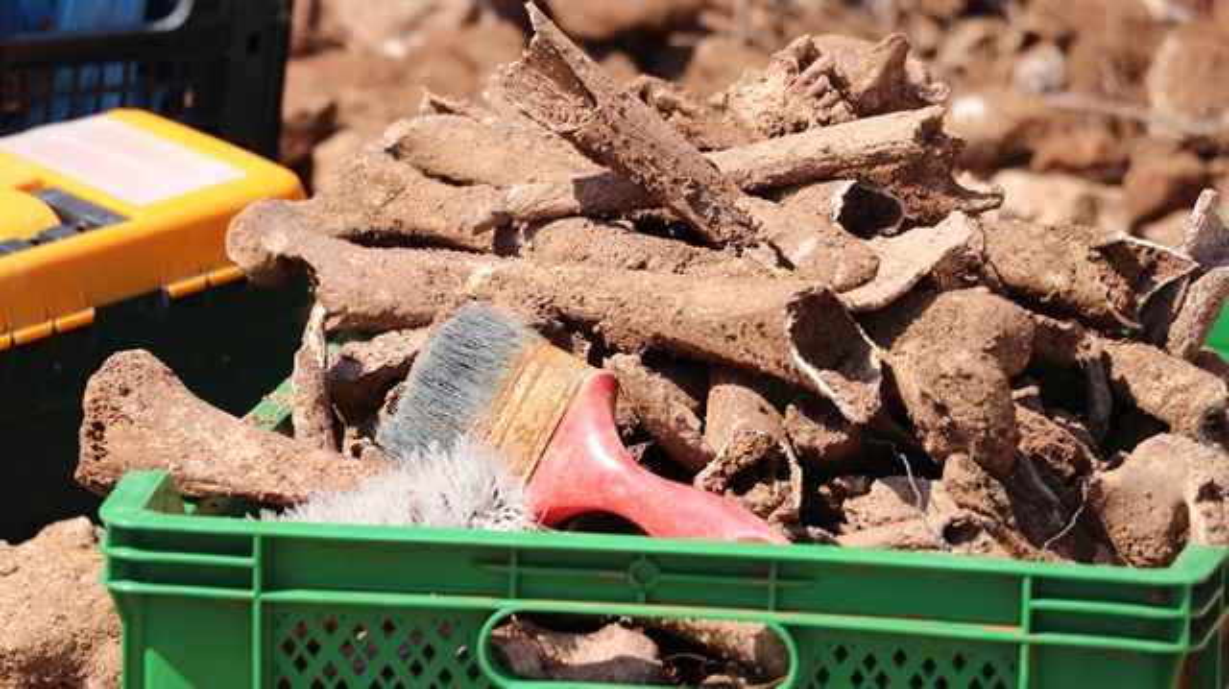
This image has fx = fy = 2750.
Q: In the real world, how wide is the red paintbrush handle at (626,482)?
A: Around 0.06 m.
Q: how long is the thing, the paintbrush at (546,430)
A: Around 0.20 m.
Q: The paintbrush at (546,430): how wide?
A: Around 0.07 m.
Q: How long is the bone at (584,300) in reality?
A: Around 0.34 m.
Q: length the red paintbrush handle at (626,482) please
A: Around 0.12 m.
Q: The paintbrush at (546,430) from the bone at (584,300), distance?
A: Around 0.14 m.
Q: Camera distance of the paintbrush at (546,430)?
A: Around 1.31 m.
